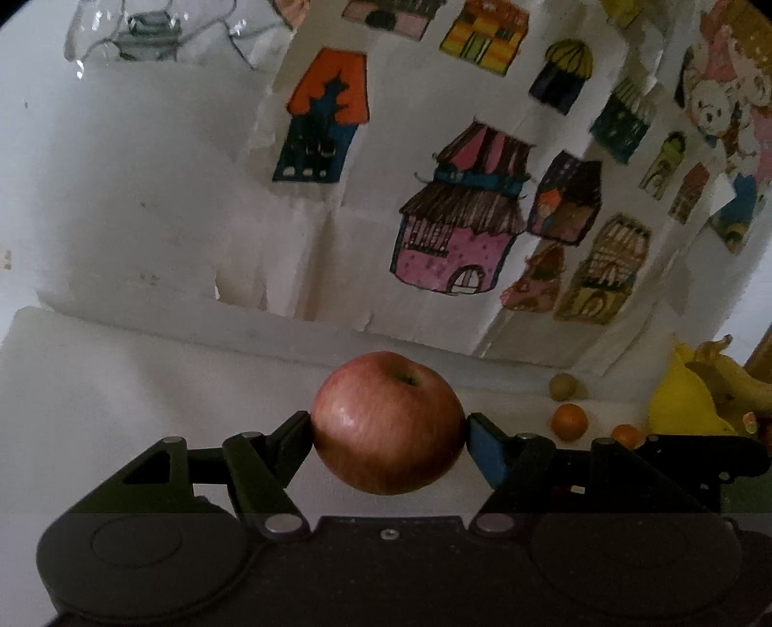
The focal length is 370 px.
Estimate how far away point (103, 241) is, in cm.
17.3
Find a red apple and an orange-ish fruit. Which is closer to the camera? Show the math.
Red apple: at (390, 429), depth ≈ 12.8 cm
Orange-ish fruit: at (569, 418), depth ≈ 27.4 cm
Compare the depths: 12.8 < 27.4
Closer to the camera: red apple
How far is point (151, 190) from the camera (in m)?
0.17
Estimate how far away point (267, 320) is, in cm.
22.6
